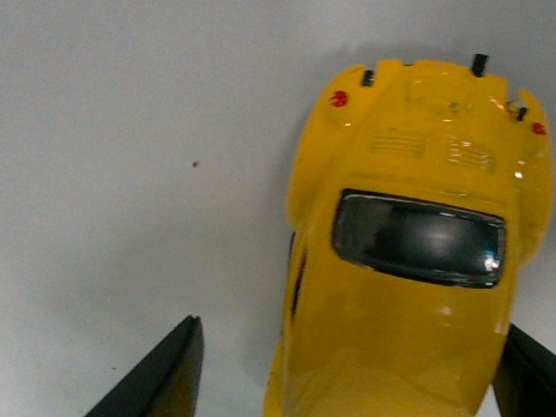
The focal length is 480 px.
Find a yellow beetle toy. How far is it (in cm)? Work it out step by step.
Position in the image: (412, 285)
Opposite edges: (291, 247), (515, 286)
Span in pixels = sqrt((515 - 291)**2 + (286 - 247)**2) = 227 px
Physical span ~ 3.7 cm
Depth = focal length * physical span / span in pixels = 480 * 3.7 / 227 = 7.8 cm
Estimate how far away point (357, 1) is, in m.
0.088
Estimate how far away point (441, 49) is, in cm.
8.9
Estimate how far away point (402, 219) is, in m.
0.073
